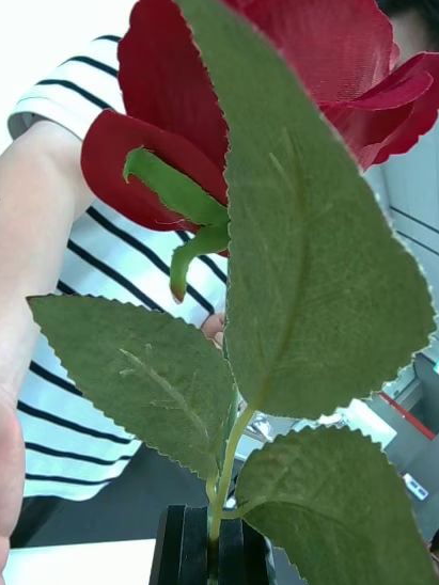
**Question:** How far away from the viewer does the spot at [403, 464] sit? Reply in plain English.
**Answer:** Estimated at 474 cm.

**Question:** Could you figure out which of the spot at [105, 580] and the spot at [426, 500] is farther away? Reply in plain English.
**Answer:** I'd go with the spot at [426, 500].

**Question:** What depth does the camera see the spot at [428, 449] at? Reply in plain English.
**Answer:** 476 cm, roughly.

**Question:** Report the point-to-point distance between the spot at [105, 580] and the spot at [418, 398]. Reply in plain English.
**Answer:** They're about 519 cm apart.

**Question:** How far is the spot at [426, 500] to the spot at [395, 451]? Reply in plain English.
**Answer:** Close to 59 cm.

